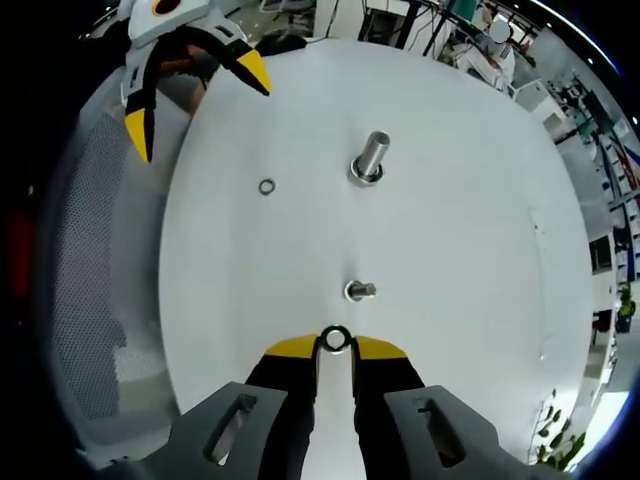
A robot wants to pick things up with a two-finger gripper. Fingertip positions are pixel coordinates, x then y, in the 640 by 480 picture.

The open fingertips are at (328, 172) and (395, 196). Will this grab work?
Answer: No

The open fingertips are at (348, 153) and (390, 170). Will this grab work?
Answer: Yes

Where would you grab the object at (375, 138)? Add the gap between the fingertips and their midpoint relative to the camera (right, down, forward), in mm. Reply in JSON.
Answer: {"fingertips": [[348, 164], [393, 155]], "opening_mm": 50, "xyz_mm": [42, -82, 188]}

